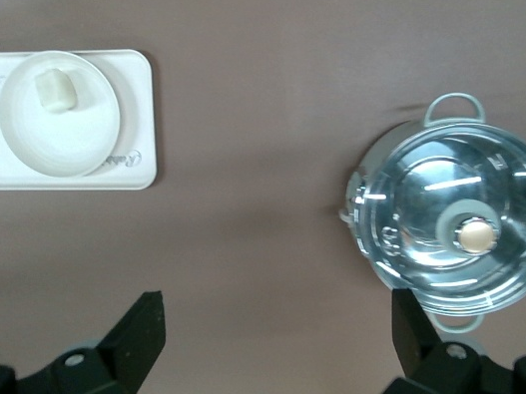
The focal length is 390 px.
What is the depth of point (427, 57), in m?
0.573
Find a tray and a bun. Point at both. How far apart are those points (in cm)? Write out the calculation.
Tray: at (132, 115), depth ~ 60.9 cm
Bun: at (57, 92), depth ~ 56.6 cm
Offset across the image ~ 9.7 cm
Depth offset = 60.9 - 56.6 = 4.3 cm
Total distance = sqrt(offset across the image**2 + depth offset**2) = sqrt(9.7**2 + 4.3**2) = 10.6 cm
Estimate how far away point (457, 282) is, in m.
0.523
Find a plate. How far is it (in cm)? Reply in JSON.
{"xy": [32, 136], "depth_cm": 62.1}
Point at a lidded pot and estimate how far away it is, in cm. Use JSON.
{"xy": [461, 225], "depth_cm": 42.0}
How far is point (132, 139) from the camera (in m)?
0.613
